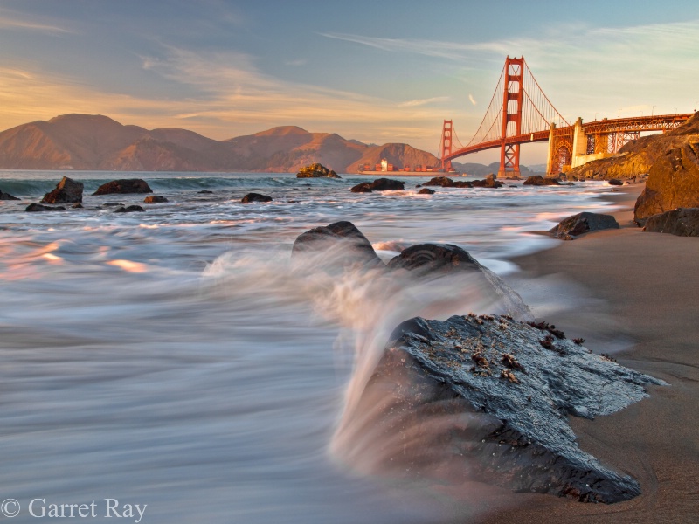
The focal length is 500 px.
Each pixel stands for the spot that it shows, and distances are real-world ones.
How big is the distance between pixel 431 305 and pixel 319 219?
7305 millimetres

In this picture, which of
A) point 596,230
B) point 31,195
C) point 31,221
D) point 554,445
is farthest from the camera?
point 31,195

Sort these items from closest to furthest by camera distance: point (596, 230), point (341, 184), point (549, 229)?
1. point (596, 230)
2. point (549, 229)
3. point (341, 184)

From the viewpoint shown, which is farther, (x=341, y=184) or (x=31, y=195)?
(x=341, y=184)

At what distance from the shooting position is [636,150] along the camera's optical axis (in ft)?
142

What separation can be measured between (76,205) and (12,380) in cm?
1161

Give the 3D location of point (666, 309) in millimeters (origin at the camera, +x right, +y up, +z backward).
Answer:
(1596, -240, -2541)

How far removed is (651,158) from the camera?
3772 centimetres

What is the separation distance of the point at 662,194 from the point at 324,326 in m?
5.70

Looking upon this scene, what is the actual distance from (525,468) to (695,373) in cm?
102

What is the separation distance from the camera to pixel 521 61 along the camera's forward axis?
61.2 m

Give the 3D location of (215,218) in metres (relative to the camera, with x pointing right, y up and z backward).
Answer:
(-2.53, 0.82, -9.52)

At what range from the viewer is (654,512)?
1.02 meters

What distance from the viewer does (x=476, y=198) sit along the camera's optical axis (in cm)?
1603

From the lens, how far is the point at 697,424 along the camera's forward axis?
4.43 feet

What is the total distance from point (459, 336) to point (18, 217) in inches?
416

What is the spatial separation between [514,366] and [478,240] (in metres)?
4.96

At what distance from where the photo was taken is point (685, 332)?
7.15 ft

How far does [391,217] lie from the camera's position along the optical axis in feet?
32.6

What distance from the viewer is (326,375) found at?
2049mm

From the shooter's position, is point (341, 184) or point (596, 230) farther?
point (341, 184)

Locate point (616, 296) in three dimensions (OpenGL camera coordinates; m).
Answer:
(1.53, -0.20, -2.89)

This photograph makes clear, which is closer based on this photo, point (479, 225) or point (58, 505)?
point (58, 505)
